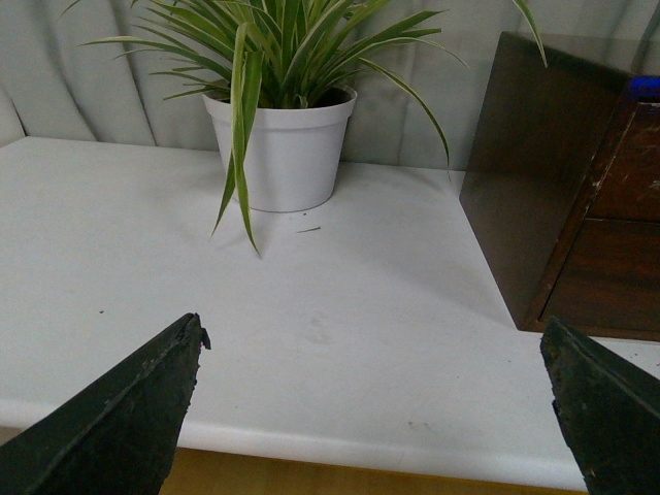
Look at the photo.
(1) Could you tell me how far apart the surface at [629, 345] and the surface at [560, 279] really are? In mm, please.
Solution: 96 mm
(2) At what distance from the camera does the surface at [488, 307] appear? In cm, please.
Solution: 38.1 cm
